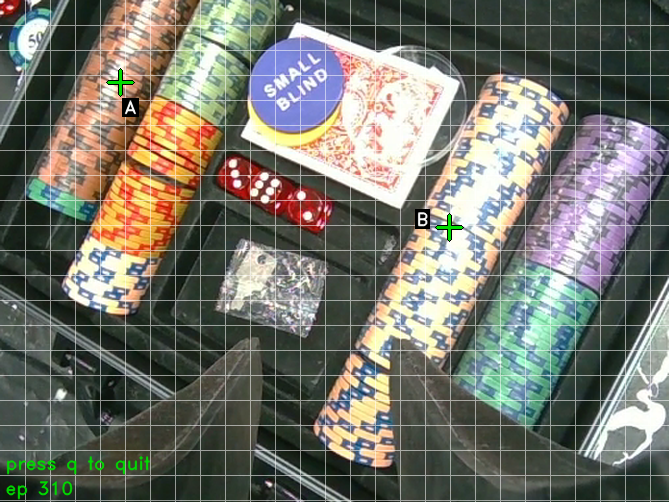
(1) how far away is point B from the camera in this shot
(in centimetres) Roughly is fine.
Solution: 24
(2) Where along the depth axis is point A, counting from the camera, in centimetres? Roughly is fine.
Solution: 29
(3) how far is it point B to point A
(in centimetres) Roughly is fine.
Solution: 18
